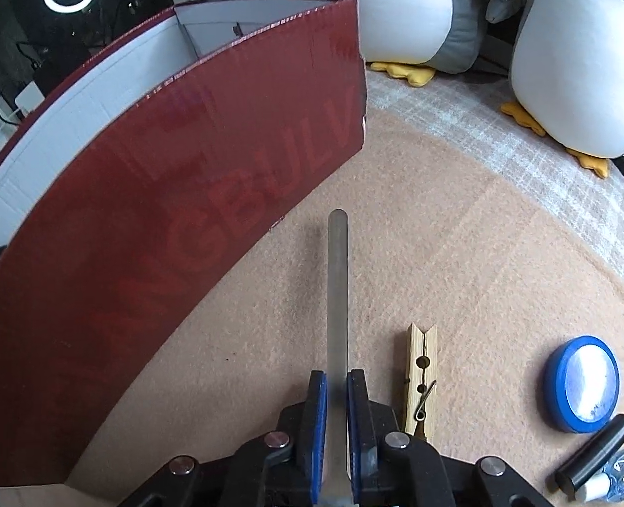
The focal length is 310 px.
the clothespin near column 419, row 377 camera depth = 112 mm
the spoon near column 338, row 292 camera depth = 133 mm
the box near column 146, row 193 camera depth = 96 mm
